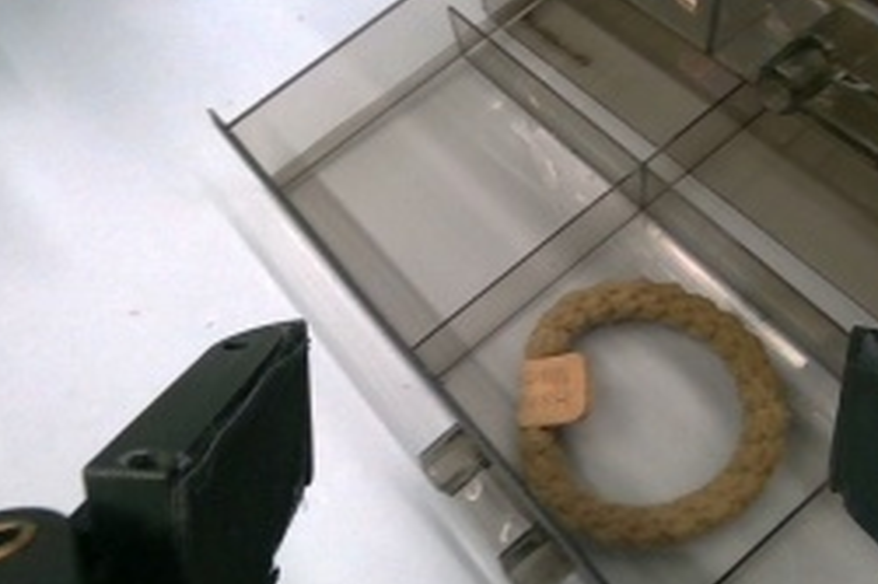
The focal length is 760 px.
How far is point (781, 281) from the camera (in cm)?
16.9
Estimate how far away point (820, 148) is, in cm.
17.7
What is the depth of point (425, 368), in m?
0.174
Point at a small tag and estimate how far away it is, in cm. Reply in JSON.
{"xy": [554, 375], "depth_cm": 15.6}
